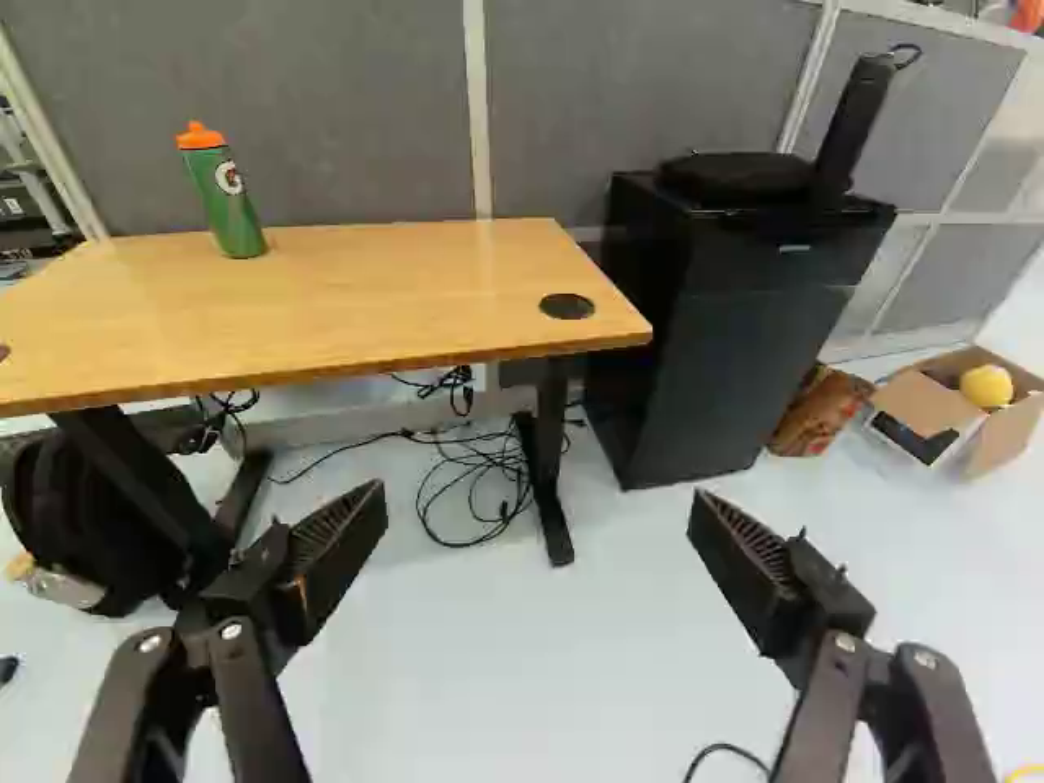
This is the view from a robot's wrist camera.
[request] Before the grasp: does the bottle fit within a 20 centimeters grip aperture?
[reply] Yes.
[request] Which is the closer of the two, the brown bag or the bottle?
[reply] The bottle.
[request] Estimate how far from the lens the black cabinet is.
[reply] Approximately 83.0 centimeters.
